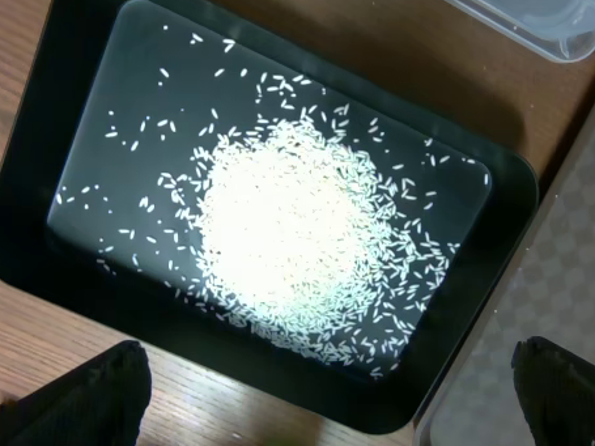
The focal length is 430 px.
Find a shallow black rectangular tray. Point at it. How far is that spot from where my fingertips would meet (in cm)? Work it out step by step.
Where the fingertips would meet: at (324, 362), depth ≈ 9.5 cm
Shallow black rectangular tray: at (373, 406), depth ≈ 27.8 cm
Ahead = object depth - fingertip depth = 27.8 - 9.5 = 18.3 cm
Right of the fingertips ≈ 3.0 cm
Down from the fingertips ≈ 9.4 cm
Distance = √(ahead² + right² + down²) = √(18.3² + 3.0² + 9.4²) = 20.8 cm
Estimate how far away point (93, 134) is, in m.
0.257
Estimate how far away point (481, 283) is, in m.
0.254
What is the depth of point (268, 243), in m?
0.271
